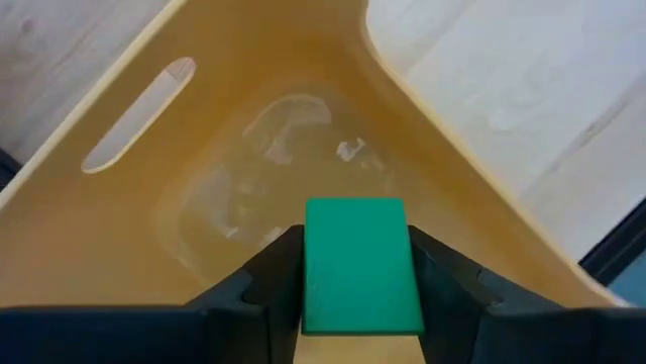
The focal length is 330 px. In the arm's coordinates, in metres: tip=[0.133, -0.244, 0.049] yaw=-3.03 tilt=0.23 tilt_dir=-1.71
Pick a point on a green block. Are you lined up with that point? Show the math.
Green block: pixel (361, 296)
Spot straight below the gripper: (355, 242)
Offset right in the image ≈ -0.003 m
Offset up in the image ≈ -0.007 m
Image right, in the arm's axes = (cos(yaw), sin(yaw)) = (cos(-3.03), sin(-3.03)) = (-0.994, -0.111)
Image up, in the arm's axes = (-sin(yaw), cos(yaw)) = (0.111, -0.994)
Move = offset right × image right + offset up × image up = -0.003 × (-0.994, -0.111) + (-0.007) × (0.111, -0.994) = (0.002, 0.007) m
New position = tip + move = (0.133, -0.244) + (0.002, 0.007) = (0.135, -0.237) m
Length of the move = √(0.002² + 0.007²) = 0.007 m
Lined up (within 0.02 m)? 0.007 < 0.02, so yes
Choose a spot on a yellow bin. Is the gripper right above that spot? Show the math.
Yellow bin: pixel (295, 122)
Spot straight below the gripper: (355, 242)
Offset right in the image ≈ -0.022 m
Offset up in the image ≈ 0.043 m
Image right, in the arm's axes = (cos(yaw), sin(yaw)) = (cos(-3.03), sin(-3.03)) = (-0.994, -0.111)
Image up, in the arm's axes = (-sin(yaw), cos(yaw)) = (0.111, -0.994)
Move = offset right × image right + offset up × image up = -0.022 × (-0.994, -0.111) + 0.043 × (0.111, -0.994) = (0.027, -0.040) m
New position = tip + move = (0.133, -0.244) + (0.027, -0.040) = (0.160, -0.284) m
Length of the move = √(0.027² + (-0.040)²) = 0.048 m
Lined up (within 0.02 m)? 0.048 ≥ 0.02, so no
